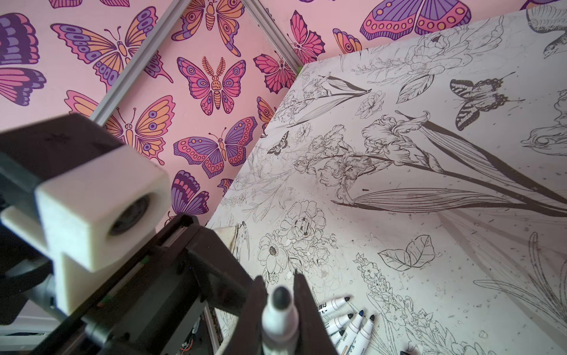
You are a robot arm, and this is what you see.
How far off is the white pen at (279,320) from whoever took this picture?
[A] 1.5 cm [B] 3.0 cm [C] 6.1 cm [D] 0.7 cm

[C]

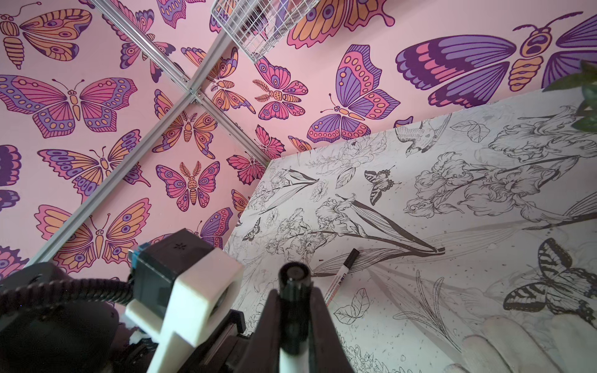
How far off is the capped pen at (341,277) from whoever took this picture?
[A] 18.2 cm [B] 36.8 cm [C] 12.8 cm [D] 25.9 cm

[B]

